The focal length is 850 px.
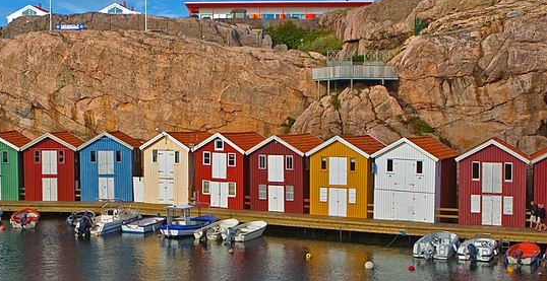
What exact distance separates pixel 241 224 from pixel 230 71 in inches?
964

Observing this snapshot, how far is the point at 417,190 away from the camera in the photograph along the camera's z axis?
49.1 meters

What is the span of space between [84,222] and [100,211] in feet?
18.1

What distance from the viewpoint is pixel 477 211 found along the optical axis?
4799cm

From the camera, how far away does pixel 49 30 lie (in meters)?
76.8

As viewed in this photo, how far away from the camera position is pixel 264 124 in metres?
70.4

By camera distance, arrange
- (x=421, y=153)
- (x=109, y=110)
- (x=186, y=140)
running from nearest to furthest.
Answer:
(x=421, y=153)
(x=186, y=140)
(x=109, y=110)

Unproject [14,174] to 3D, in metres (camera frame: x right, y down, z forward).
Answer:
(-18.25, 2.39, 58.18)

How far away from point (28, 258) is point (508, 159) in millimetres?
25889

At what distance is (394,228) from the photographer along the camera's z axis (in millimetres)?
47578

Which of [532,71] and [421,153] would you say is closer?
[421,153]

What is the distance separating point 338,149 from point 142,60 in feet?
91.0

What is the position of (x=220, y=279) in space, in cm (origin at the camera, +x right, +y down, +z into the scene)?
(-240, 627, 3789)

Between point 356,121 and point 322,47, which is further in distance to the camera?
point 322,47

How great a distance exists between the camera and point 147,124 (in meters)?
71.7

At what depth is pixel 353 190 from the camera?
51.3 meters

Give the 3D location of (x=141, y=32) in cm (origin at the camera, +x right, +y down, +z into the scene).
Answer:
(-1177, -963, 7549)

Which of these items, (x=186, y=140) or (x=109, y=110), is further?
(x=109, y=110)

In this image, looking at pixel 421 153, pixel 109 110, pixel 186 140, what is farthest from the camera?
pixel 109 110

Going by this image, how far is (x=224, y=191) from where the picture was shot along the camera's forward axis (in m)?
55.4

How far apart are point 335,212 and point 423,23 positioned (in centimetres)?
2331

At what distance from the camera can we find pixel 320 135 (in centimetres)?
6421

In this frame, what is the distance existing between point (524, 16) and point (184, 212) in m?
28.4
